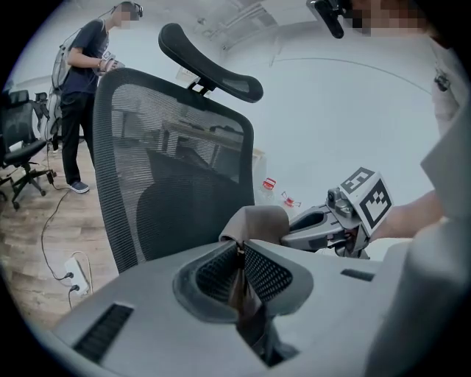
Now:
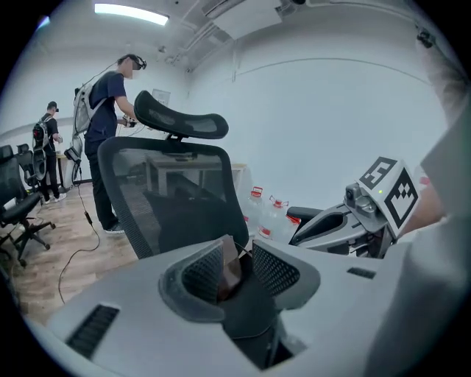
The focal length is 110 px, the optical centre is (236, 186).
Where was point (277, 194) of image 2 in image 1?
[290, 191]
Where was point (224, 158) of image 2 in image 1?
[248, 129]
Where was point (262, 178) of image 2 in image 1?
[278, 171]
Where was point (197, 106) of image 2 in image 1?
hidden
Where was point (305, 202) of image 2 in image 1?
hidden
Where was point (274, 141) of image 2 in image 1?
[301, 135]
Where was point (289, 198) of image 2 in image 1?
[303, 200]
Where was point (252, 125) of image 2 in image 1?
[281, 113]
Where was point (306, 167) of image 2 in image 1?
[329, 171]
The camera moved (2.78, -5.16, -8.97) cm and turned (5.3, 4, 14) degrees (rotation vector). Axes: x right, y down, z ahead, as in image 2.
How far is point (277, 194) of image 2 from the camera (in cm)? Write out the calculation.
Same point in image 1: (290, 191)
Lens distortion: small
Corrected for the turn = (290, 191) rotated by (-5.3, -4, -14) degrees = (282, 189)
Shift in x = 282 - 277 = 5 px, too small to triangulate
Depth by eye: about 113.4 cm
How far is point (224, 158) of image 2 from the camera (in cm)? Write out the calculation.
Same point in image 1: (248, 129)
Lens distortion: small
Corrected for the turn = (248, 129) rotated by (-5.3, -4, -14) degrees = (228, 141)
Shift in y = 141 - 158 = -17 px
Pixels from centre = 141 - 186 = -45 px
Depth = (focal length * move down - pixels from centre * move ahead) / shift = (110 * (-5.16) - (-45) * (-8.97)) / (-17) = (-567.6 - 403.65) / (-17) = -971.25 / (-17) = 57.1 cm
